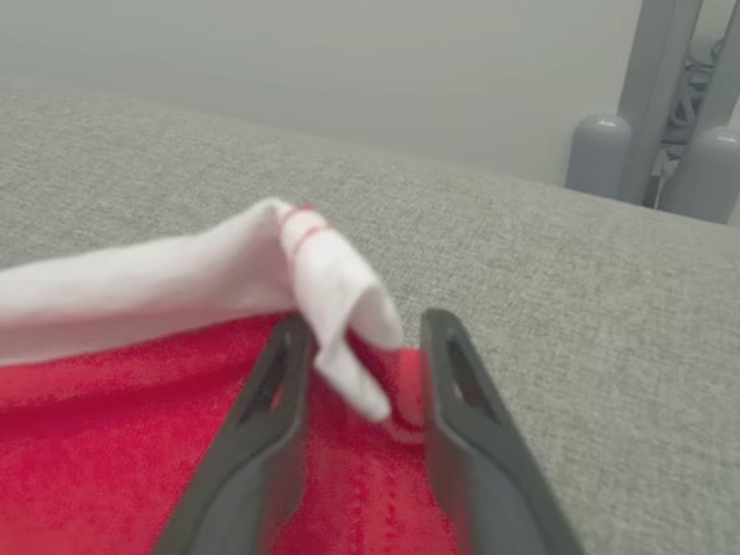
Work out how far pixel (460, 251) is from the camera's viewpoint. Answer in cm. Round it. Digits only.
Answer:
17
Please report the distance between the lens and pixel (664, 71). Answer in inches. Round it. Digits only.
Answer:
16
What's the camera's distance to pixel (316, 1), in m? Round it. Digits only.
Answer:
0.47
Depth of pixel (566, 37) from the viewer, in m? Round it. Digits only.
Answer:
0.41
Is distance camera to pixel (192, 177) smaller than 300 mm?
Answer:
Yes
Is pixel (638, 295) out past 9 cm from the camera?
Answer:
Yes
